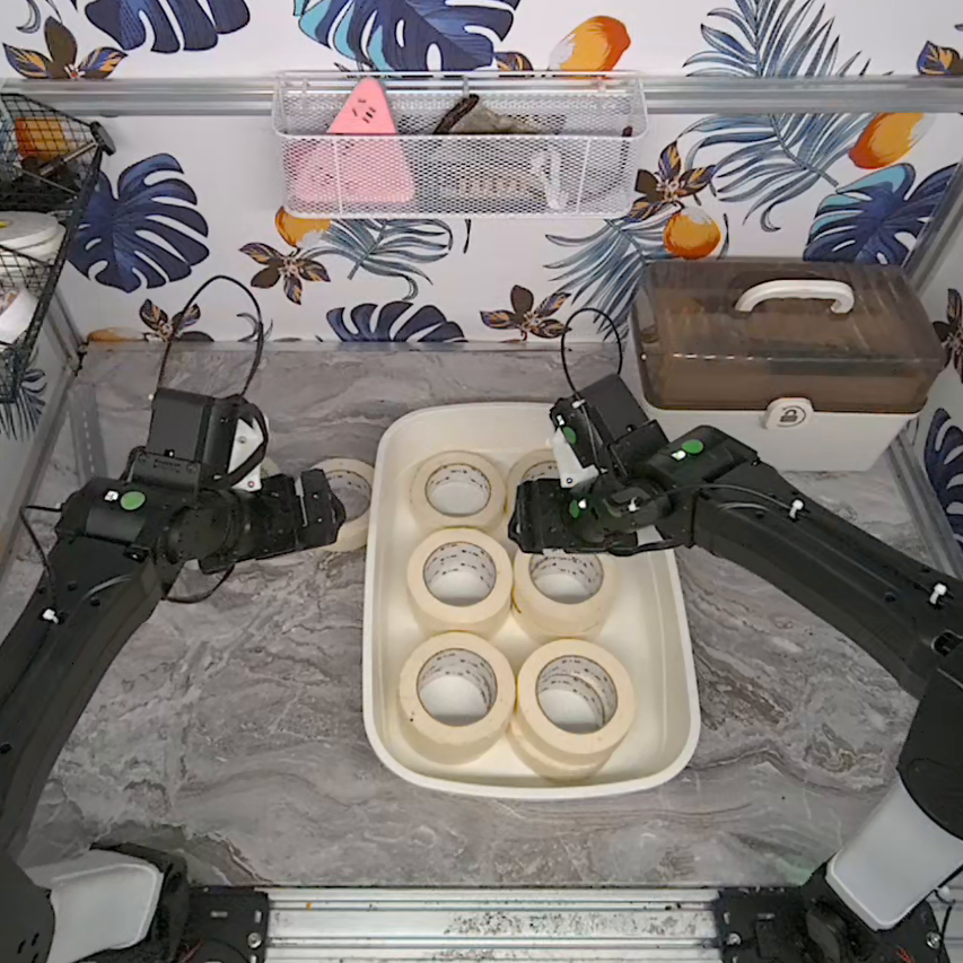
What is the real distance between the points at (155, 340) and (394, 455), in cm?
48.3
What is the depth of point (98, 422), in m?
1.150
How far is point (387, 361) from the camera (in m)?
1.225
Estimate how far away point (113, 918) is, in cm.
59.9
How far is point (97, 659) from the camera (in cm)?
50.1
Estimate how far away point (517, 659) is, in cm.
85.3
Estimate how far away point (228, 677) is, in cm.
92.1
